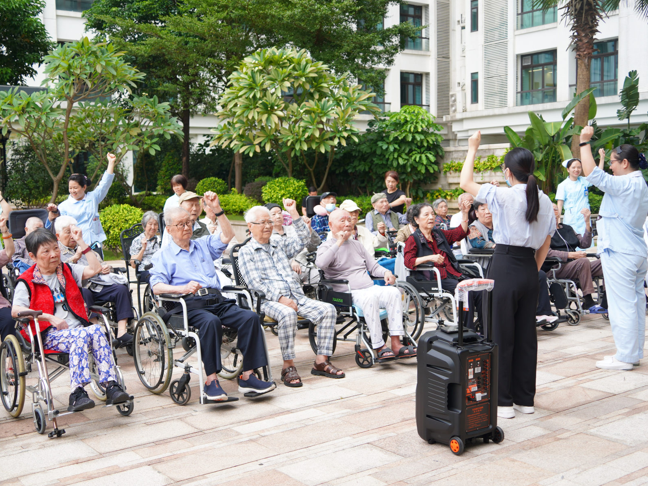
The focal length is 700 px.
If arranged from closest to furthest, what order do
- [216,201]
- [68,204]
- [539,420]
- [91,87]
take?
[539,420], [216,201], [68,204], [91,87]

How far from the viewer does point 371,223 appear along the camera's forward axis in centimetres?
872

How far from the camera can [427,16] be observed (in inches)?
1333

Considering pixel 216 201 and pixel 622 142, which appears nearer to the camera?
pixel 216 201

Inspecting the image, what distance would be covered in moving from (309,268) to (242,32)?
13.6 meters

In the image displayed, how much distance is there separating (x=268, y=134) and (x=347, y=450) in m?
12.4

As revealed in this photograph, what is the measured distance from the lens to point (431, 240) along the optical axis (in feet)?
22.4

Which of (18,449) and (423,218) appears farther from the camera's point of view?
(423,218)

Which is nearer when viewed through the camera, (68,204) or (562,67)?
(68,204)

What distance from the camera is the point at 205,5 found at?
18.1 metres

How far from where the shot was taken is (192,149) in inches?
1078

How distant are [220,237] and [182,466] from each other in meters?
2.30

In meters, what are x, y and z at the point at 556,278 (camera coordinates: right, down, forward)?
(2.58, 0.39, 7.91)

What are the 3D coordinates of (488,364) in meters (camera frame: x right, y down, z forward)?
(0.96, 0.71, 4.12)

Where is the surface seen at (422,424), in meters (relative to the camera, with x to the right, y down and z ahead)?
(0.58, 1.07, 4.18)

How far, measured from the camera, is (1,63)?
726 inches

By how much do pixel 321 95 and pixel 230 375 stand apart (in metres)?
11.3

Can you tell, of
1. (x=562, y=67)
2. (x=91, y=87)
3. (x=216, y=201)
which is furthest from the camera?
(x=562, y=67)

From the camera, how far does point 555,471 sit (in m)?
3.78

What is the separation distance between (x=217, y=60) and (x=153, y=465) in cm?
1616

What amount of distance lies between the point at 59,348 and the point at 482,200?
2950mm

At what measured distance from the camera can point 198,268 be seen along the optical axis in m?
5.46

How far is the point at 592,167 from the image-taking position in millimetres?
5273
